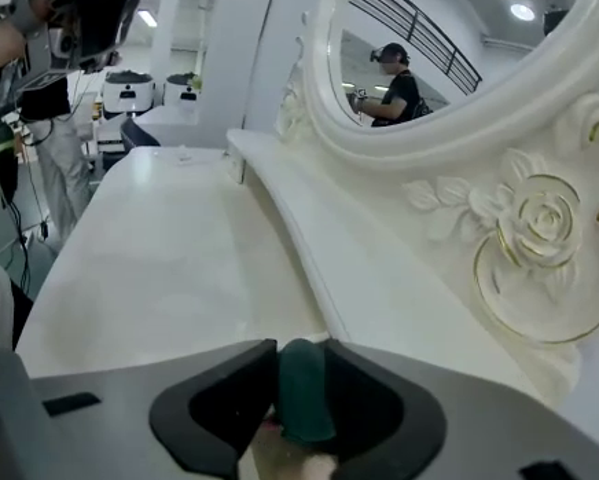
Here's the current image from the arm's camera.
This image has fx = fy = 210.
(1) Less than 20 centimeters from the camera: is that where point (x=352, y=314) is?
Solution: yes
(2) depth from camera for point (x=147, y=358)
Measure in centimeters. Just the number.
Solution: 14.9
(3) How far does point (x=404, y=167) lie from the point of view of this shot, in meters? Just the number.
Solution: 0.203
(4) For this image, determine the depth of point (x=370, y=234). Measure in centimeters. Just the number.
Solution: 22.5
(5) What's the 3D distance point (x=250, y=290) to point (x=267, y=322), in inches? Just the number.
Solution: 1.8
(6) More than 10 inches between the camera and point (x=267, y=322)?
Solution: no
